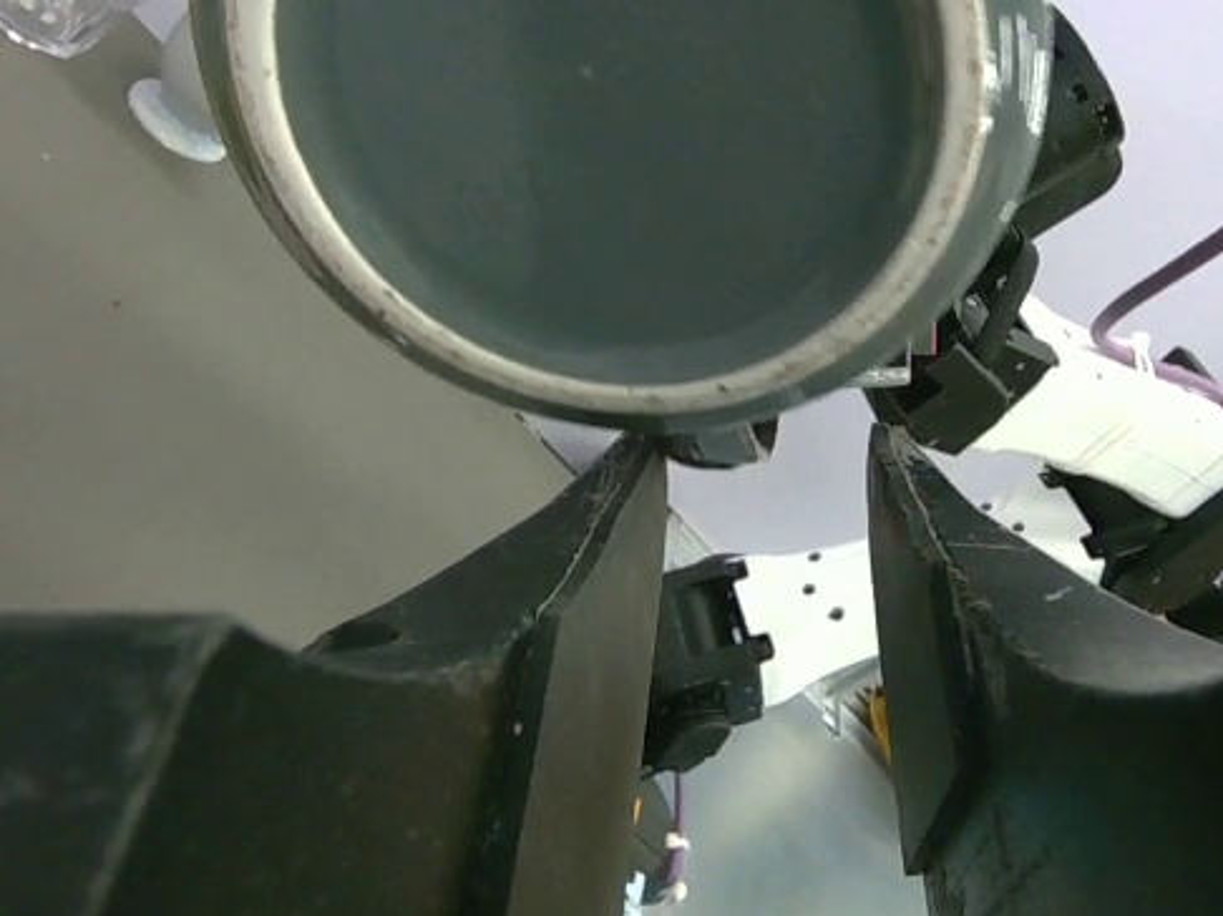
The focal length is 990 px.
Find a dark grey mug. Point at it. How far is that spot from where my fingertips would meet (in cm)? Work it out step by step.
Where the fingertips would meet: at (763, 450), depth ≈ 14.9 cm
Dark grey mug: at (625, 39), depth ≈ 9.3 cm
Ahead = object depth - fingertip depth = 9.3 - 14.9 = -5.6 cm
Right of the fingertips ≈ -1.3 cm
Down from the fingertips ≈ -4.6 cm
Total distance = sqrt(ahead^2 + right^2 + down^2) = sqrt((-5.6)^2 + (-1.3)^2 + (-4.6)^2) = 7.4 cm
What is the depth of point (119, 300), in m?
0.508
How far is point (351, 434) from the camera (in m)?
0.592
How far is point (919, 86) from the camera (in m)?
0.096
